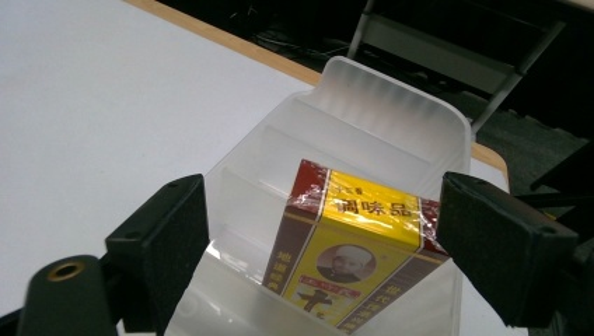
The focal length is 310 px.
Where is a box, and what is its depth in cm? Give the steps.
Pixel: (357, 249)
Edge pixels: (279, 230), (424, 278)
Span in pixels = sqrt((424 - 279)**2 + (278 - 230)**2) = 153 px
Real span ~ 5.8 cm
Depth = focal length * real span / span in pixels = 310 * 5.8 / 153 = 11.8 cm
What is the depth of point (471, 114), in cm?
180.0
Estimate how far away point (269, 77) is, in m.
0.387
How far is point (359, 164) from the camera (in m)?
0.295
